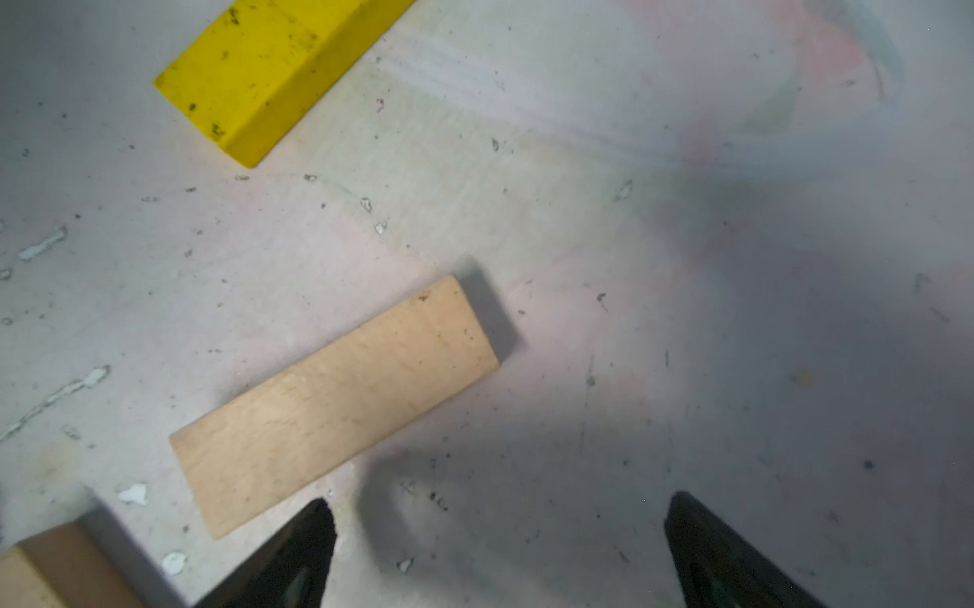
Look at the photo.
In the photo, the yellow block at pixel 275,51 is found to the left of the gripper.
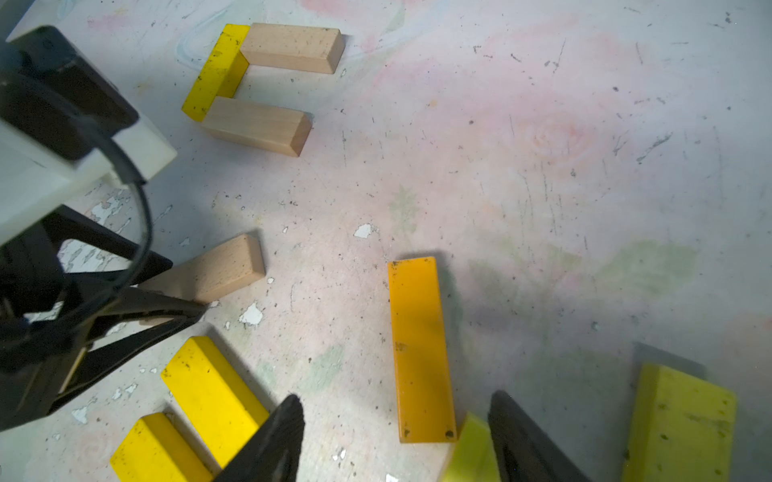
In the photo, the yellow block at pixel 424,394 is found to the right of the gripper.
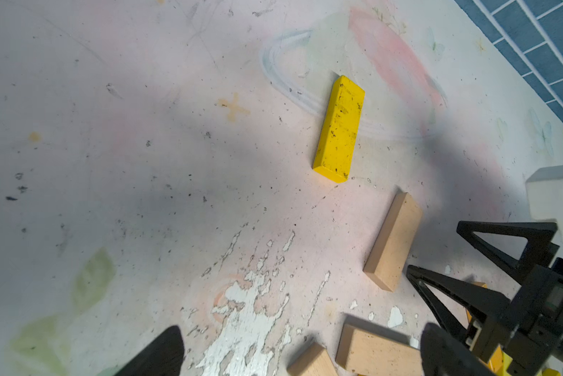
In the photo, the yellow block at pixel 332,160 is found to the right of the gripper.
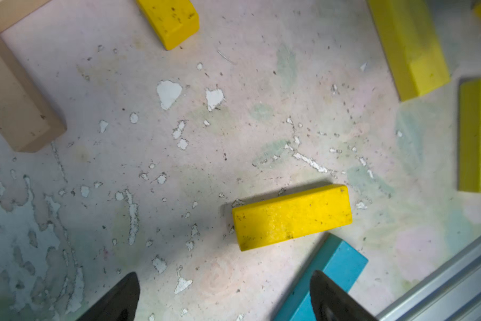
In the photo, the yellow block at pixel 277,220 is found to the right of the gripper.
